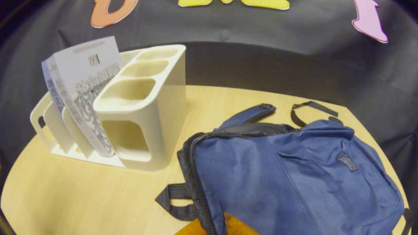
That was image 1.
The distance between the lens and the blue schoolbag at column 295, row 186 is 21.1 centimetres.
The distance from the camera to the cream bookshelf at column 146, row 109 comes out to 21.4 centimetres.
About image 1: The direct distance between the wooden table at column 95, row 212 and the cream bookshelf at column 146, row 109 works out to 23.0 centimetres.
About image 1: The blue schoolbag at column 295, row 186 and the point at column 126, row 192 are 28.8 centimetres apart.
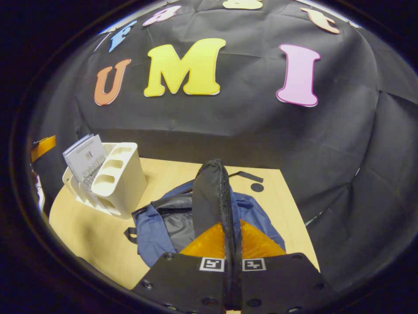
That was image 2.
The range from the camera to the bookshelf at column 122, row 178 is 38.4 centimetres.
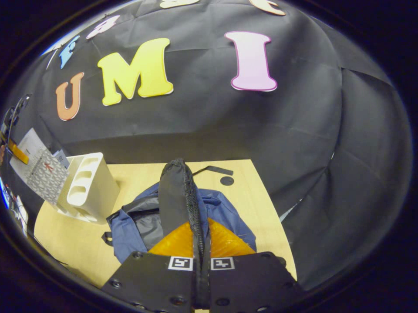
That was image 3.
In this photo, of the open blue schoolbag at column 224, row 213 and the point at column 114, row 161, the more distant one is the point at column 114, row 161.
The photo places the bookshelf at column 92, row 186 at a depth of 33.2 centimetres.
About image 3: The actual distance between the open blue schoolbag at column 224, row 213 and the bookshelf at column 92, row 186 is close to 42.9 centimetres.
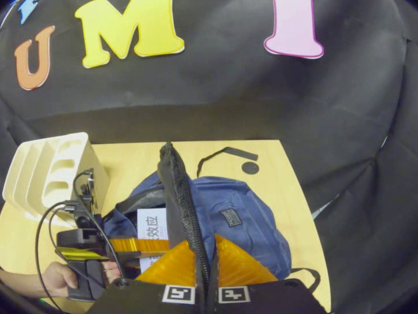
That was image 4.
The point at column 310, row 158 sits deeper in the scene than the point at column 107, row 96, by 12.2 centimetres.
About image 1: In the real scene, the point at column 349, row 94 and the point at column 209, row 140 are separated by 62.6 centimetres, point to point.
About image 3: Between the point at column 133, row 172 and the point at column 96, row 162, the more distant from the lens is the point at column 133, row 172.
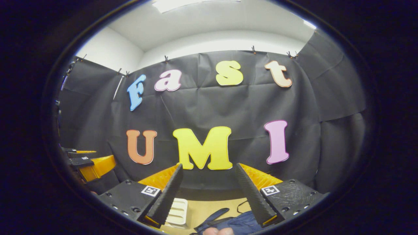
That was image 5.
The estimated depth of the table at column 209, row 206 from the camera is 57.8 centimetres.
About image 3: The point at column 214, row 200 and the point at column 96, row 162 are 45.1 centimetres apart.
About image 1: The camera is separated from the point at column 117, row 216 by 20.4 centimetres.
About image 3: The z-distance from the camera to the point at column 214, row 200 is 43.2 centimetres.
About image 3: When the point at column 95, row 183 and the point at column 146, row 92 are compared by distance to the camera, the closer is the point at column 95, row 183.
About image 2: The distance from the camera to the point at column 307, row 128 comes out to 49.3 centimetres.
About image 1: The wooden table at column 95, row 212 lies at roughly 20.6 centimetres from the camera.
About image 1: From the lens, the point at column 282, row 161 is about 25.8 centimetres away.
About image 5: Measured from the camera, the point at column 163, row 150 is 66.7 centimetres away.
